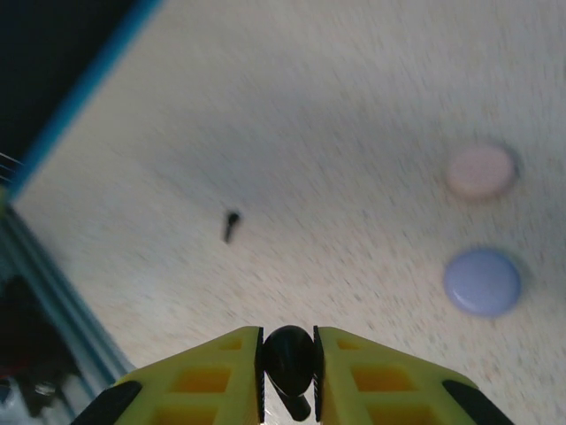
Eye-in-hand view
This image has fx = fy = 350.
(1) Which has the lower depth value, the black earbud @ (289, 359) or point (227, 158)?
Solution: black earbud @ (289, 359)
(2) Depth estimate for the table @ (309, 106), please. (in inches) Round it.
Solution: 15
(3) Find the distance between point (414, 44) and the camera. (in inches) Round it.
Solution: 14
(4) Tell me the distance between the black earbud @ (289, 359) and the table @ (309, 106). (in inches) Round it.
Solution: 13
(5) In this picture, how far from the camera is point (483, 183), in inches? Round it.
Solution: 10
(6) dist point (30, 216) to point (410, 274), in inches? Round it.
Solution: 22
(7) distance camera point (463, 214)
(in inches) Round it.
Solution: 11
(8) Ranking point (30, 216) and point (526, 107) by distance from the camera, which comes out farther?
Solution: point (30, 216)
